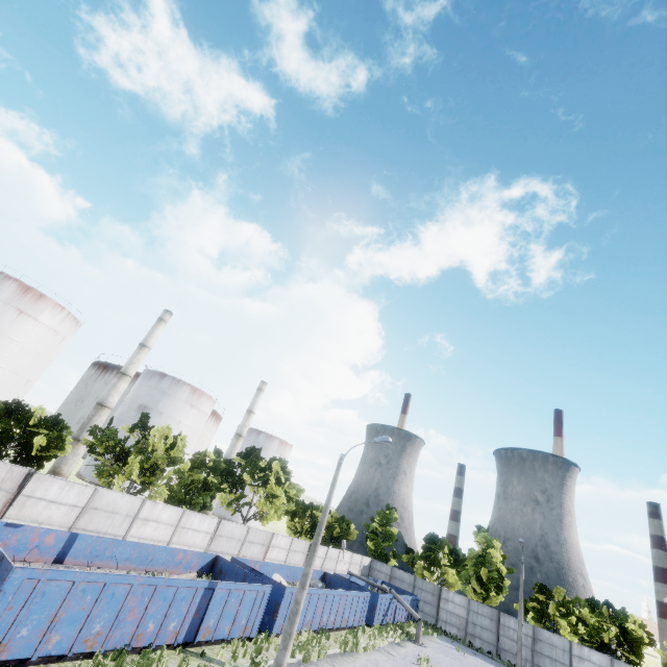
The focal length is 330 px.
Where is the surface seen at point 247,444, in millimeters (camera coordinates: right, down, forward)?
(-17805, 22985, 69062)

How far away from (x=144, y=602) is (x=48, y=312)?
39464 mm

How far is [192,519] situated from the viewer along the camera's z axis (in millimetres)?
20953

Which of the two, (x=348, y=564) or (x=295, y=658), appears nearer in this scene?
(x=295, y=658)

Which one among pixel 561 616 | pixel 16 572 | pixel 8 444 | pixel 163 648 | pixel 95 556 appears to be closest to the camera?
pixel 16 572

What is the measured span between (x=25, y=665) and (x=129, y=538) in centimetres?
922

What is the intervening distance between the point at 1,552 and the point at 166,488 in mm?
14459

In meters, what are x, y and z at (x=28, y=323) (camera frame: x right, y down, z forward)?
(-33.79, -1.10, 36.97)

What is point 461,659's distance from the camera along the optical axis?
26922mm

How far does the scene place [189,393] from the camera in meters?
53.5

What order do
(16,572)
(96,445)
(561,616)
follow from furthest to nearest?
(561,616), (96,445), (16,572)

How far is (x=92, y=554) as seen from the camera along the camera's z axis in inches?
554

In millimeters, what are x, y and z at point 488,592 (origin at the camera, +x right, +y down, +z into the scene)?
(16416, 27471, 35375)

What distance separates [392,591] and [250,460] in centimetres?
1702

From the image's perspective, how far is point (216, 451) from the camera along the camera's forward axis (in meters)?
28.3

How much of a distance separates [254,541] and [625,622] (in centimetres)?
3619

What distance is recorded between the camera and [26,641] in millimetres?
9094

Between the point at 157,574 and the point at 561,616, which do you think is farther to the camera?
the point at 561,616

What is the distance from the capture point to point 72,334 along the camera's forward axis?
141ft

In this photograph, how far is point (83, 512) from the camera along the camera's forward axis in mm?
15961

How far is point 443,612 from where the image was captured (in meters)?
35.4

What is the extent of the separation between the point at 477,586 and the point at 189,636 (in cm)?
3446

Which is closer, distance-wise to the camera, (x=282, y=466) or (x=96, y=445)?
(x=96, y=445)
